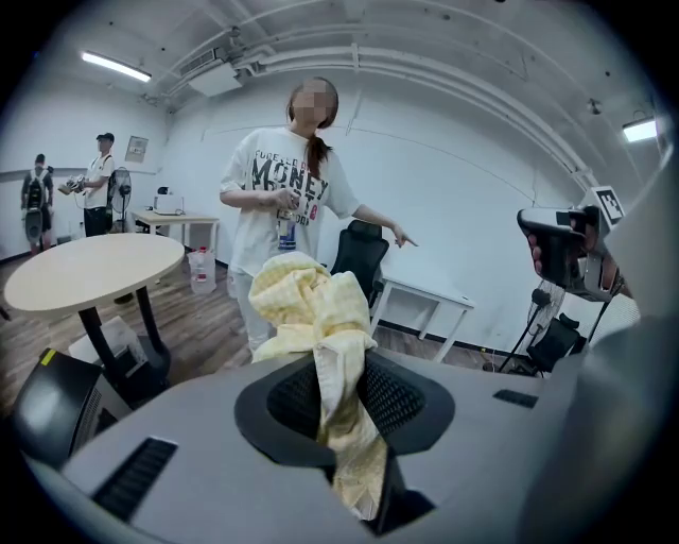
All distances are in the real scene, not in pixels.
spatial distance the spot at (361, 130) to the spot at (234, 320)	2.77 meters
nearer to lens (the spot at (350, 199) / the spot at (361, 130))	the spot at (350, 199)
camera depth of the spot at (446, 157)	1.55 meters
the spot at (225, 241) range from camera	2.47 meters
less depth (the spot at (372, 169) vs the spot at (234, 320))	the spot at (234, 320)
